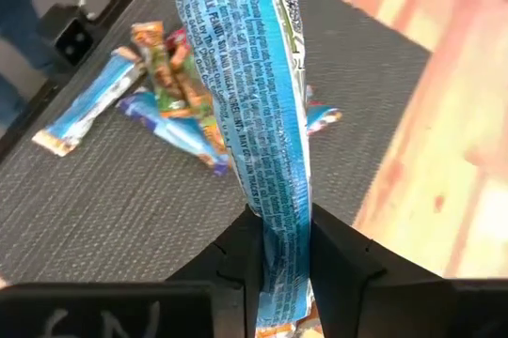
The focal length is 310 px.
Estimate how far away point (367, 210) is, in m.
0.357
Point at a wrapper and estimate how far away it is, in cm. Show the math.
Location: (59, 137)
Endpoints: (48, 148), (135, 55)
Size in the image = sqrt((135 - 48)^2 + (148 - 55)^2) = 127 px
Real size ≈ 13.4 cm
Depth = focal length * real size / size in the image = 310 * 13.4 / 127 = 32.7 cm
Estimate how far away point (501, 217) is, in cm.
38.0
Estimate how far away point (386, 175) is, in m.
0.369
